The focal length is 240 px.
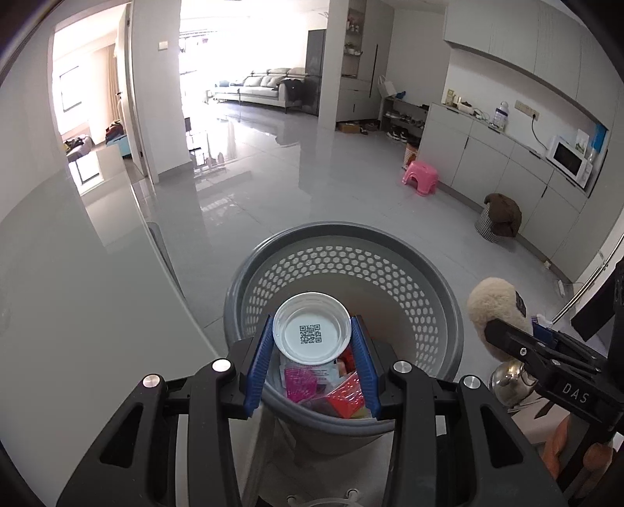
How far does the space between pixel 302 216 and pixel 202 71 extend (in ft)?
19.903

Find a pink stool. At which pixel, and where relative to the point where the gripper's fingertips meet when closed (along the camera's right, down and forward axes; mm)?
(421, 178), offset (990, -792, 1786)

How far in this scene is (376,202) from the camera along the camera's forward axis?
5.911 ft

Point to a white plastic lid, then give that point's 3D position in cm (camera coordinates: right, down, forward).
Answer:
[311, 334], at (-0.1, 3.9, 12.3)

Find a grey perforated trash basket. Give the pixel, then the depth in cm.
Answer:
(425, 289), 29.9 cm

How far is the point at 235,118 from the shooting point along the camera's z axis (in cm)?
359.1

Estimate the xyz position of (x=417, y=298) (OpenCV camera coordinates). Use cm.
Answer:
(15.0, 5.3, 31.7)

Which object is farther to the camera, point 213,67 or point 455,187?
point 213,67

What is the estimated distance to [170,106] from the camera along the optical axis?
1522 mm

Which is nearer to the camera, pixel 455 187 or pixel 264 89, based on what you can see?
pixel 455 187

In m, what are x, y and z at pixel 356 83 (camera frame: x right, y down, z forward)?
(0.665, -2.683, 2.835)

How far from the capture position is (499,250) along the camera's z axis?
4.943 ft

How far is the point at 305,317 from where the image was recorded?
13.0 cm

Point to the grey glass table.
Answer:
(78,296)

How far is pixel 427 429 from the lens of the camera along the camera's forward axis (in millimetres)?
49

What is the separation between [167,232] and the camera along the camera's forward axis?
1394 millimetres

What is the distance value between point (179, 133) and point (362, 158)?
1936mm

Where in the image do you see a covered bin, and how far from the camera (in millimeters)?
(499,218), 1423 millimeters

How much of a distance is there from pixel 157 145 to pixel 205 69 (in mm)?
4946

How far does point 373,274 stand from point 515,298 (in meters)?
0.247

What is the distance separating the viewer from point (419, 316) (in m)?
0.313

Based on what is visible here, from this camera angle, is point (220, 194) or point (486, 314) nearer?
point (486, 314)
